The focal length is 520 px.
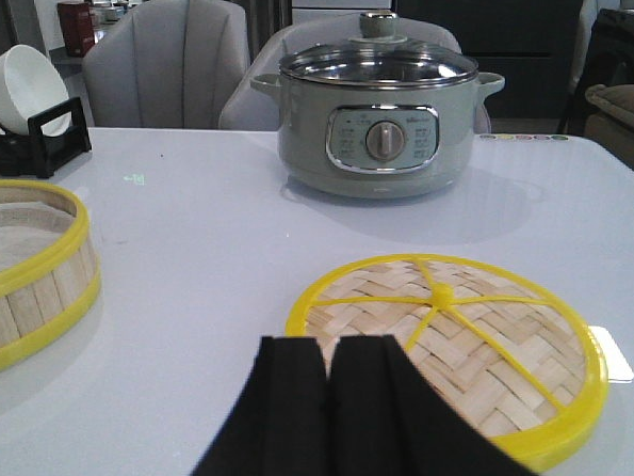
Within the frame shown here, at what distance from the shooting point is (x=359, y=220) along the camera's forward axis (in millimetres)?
587

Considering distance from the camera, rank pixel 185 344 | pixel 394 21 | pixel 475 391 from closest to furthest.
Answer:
pixel 475 391 → pixel 185 344 → pixel 394 21

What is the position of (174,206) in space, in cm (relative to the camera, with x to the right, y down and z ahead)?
(-16.8, -3.7, 62.1)

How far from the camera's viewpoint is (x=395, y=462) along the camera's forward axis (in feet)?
0.266

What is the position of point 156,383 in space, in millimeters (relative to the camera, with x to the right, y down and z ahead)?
(-110, 99, 363)

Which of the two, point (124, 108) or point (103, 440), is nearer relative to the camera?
point (103, 440)

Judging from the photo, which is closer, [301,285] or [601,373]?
[601,373]

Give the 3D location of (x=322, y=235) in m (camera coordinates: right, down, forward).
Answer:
(0.006, -0.003, 0.556)

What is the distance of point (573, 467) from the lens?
0.990 feet

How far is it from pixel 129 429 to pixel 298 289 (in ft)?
0.601

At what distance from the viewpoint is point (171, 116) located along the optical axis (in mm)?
1549

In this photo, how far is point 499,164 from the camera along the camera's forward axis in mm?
743

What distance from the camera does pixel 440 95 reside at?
1.832ft

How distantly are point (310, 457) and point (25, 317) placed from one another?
366 mm

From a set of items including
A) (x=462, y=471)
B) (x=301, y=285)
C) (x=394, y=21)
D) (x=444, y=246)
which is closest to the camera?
(x=462, y=471)

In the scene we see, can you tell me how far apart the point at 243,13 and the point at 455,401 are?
138.2 centimetres

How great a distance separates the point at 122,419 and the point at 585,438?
280mm

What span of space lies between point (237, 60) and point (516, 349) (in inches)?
47.99

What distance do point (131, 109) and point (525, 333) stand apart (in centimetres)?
143.9

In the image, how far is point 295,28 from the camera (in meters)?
1.004

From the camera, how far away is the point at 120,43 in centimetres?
147.9

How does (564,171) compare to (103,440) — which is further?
(564,171)

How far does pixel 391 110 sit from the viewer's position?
547 mm
